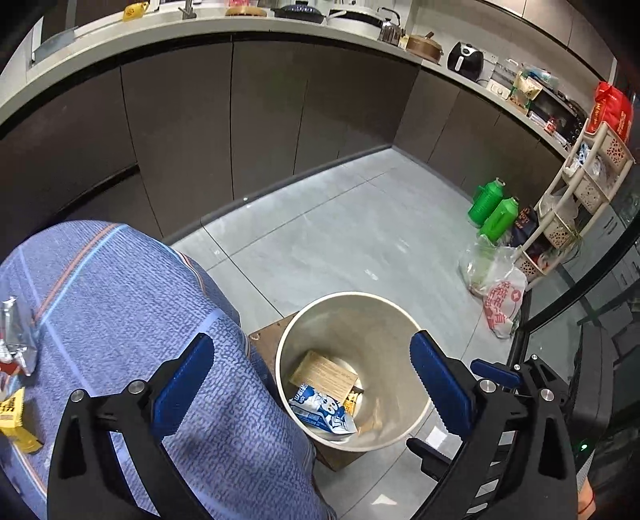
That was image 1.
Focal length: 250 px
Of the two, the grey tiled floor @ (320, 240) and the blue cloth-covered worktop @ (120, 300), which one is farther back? grey tiled floor
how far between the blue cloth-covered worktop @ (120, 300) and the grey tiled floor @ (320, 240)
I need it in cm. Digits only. 88.3
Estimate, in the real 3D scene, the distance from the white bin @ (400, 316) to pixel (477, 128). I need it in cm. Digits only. 156.0
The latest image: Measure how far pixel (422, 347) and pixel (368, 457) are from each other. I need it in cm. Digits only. 70.7
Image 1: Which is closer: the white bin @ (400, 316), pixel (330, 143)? white bin @ (400, 316)
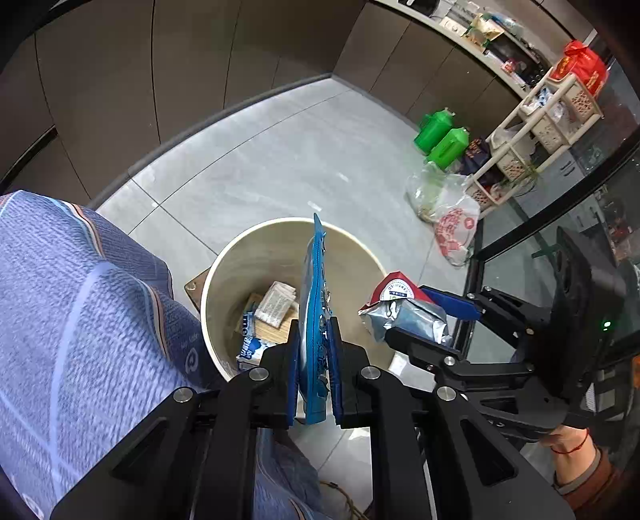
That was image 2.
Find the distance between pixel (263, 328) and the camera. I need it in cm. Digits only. 35.5
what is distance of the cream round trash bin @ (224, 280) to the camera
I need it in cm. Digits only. 22.5
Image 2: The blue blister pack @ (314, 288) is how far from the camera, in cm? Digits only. 11.5
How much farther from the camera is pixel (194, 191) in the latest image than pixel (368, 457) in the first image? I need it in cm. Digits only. 18.9
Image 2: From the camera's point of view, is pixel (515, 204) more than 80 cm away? yes
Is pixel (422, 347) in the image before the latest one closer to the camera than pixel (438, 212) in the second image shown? yes
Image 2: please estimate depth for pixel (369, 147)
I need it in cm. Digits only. 114.2
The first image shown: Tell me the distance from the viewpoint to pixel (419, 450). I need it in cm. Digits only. 12.7
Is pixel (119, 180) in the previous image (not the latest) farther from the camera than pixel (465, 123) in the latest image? no
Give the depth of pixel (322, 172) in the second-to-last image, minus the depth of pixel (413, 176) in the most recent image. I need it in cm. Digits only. 18.2
